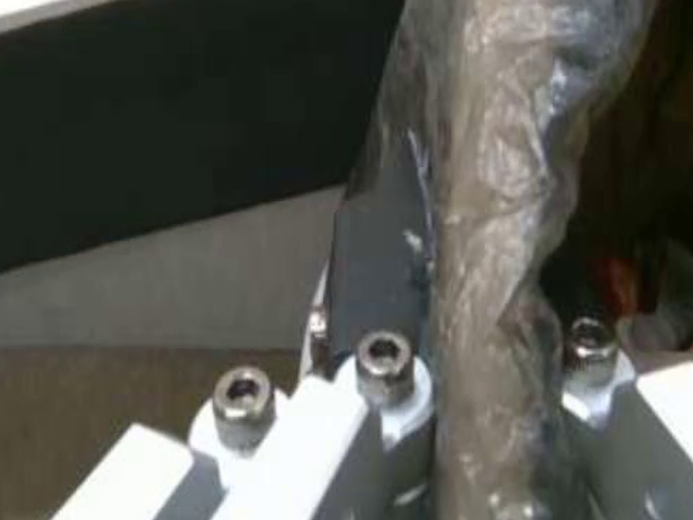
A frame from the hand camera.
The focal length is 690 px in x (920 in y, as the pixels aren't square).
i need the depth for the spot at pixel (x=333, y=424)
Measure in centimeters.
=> 8.0 cm
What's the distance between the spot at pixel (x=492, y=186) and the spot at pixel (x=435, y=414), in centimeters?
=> 2.3 cm
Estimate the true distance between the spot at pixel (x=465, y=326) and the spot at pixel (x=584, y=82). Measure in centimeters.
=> 2.9 cm
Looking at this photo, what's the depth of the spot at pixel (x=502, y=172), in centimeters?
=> 8.7 cm
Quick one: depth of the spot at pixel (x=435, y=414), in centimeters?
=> 8.8 cm
